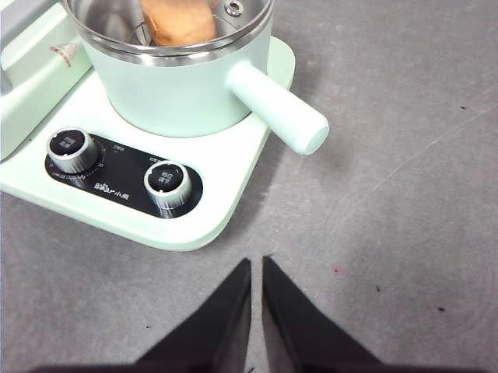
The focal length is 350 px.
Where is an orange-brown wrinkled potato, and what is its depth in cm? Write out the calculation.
Pixel: (177, 22)
Opposite edges: (146, 23), (215, 23)
Size in the image = 215 - 146 = 69 px
Real size ~ 5.7 cm
Depth = focal length * real size / size in the image = 350 * 5.7 / 69 = 28.9 cm
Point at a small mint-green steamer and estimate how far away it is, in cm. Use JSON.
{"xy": [189, 91], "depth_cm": 26.2}
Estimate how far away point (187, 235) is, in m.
0.260
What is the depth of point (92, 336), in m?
0.275
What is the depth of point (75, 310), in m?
0.285
